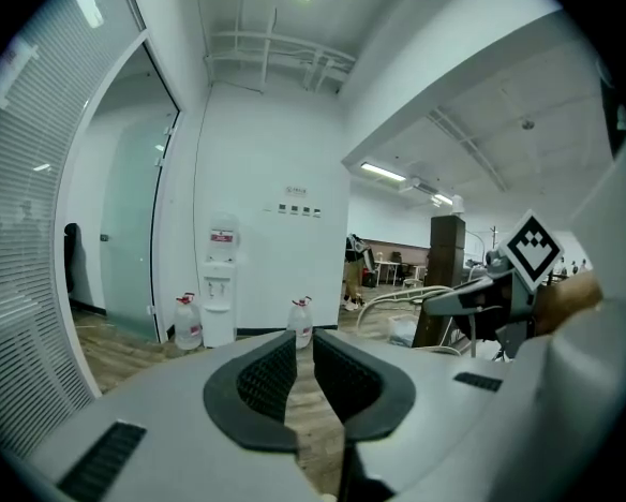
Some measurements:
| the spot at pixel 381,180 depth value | 4.1 meters. |
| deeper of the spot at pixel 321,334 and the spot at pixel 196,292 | The spot at pixel 196,292. |
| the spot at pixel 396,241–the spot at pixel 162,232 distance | 5.4 meters. |
